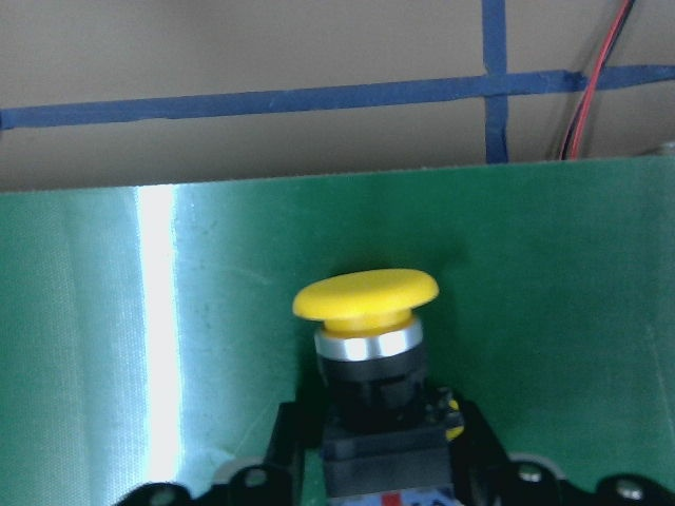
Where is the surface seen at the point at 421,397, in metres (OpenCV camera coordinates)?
(0.023, 0.040, 0.137)

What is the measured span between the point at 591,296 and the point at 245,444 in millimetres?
119

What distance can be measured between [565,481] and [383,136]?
0.507 feet

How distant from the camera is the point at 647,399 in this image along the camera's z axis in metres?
0.150

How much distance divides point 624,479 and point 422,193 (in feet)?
0.294

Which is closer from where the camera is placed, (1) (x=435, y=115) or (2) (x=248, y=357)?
(2) (x=248, y=357)

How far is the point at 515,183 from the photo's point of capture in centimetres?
15.0

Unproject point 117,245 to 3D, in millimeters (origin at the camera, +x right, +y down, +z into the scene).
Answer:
(-73, -3, 161)

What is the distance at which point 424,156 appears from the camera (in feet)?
0.724

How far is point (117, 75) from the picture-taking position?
9.08 inches

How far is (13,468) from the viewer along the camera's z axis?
0.165m

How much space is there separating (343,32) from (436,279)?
131 mm

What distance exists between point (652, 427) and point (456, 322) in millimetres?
68

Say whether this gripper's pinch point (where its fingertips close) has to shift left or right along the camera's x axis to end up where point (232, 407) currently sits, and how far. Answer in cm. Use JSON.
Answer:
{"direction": "left", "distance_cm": 4.7}

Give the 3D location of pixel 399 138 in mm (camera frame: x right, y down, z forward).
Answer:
(27, -53, 221)

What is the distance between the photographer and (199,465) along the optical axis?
0.160m

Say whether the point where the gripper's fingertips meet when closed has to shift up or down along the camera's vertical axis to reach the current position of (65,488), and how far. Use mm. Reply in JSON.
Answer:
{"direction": "down", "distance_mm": 21}

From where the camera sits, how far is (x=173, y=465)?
0.528 ft

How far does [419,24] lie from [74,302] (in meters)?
0.181

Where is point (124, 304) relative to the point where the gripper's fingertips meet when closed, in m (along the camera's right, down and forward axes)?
(-0.083, -0.041, 0.002)

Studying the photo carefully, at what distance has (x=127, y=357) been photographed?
163mm

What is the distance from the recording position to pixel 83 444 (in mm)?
164

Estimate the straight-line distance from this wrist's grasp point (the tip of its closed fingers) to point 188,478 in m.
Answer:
0.064

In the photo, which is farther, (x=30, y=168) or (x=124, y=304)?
(x=30, y=168)

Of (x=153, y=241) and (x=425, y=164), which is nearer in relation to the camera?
(x=153, y=241)
